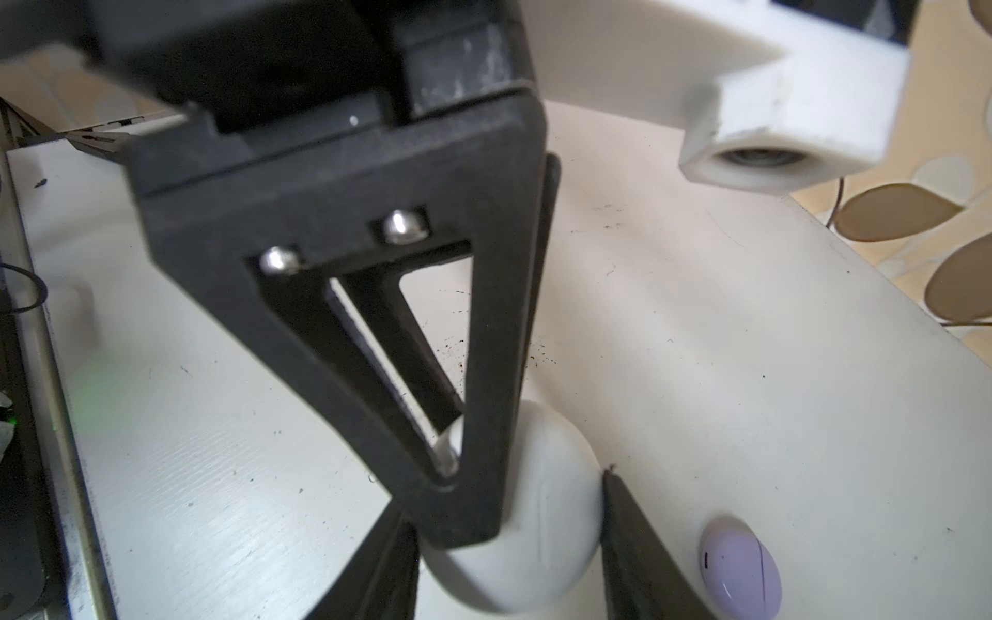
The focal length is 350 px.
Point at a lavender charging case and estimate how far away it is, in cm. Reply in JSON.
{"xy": [740, 569], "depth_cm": 22.7}
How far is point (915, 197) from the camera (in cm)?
40.1
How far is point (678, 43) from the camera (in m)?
0.067
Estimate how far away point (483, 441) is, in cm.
7.1
